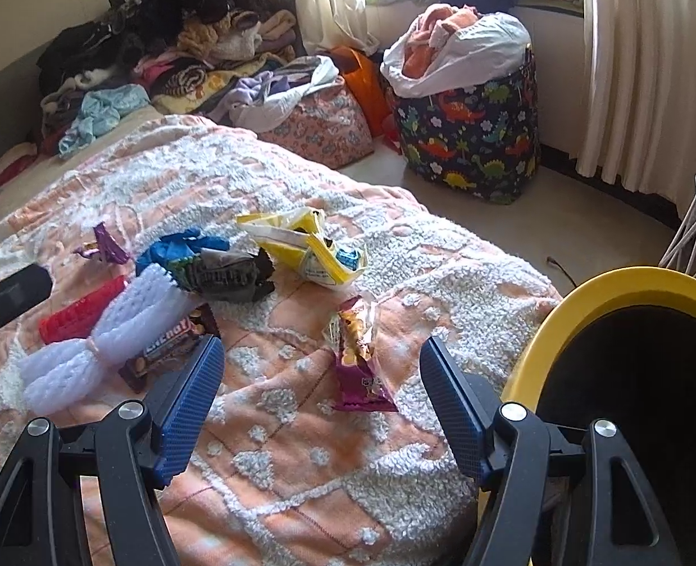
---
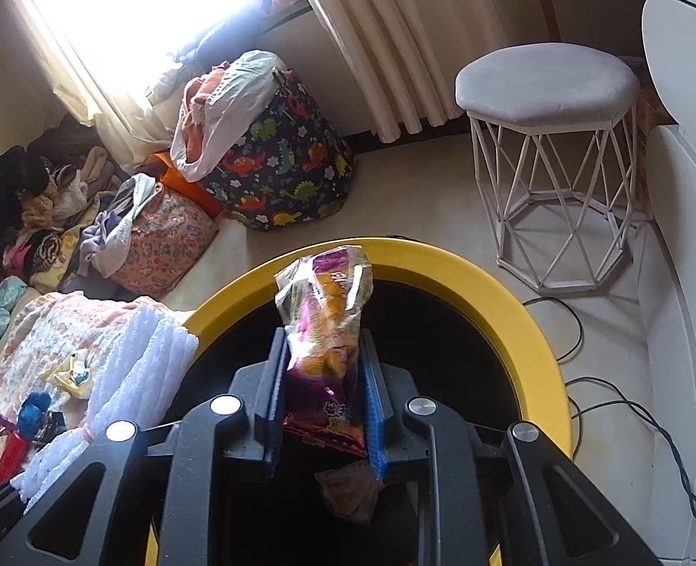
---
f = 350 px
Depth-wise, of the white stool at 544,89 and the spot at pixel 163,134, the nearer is the white stool at 544,89.
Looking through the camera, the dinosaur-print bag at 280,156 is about 0.994 metres away.
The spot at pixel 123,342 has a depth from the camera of 0.153 metres.
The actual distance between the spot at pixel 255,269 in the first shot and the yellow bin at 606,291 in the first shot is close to 0.233 metres.
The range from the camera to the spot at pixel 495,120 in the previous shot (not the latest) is 0.850 metres.
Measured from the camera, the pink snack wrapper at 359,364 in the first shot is 0.165 metres away.
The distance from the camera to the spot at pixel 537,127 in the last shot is 0.394 metres.
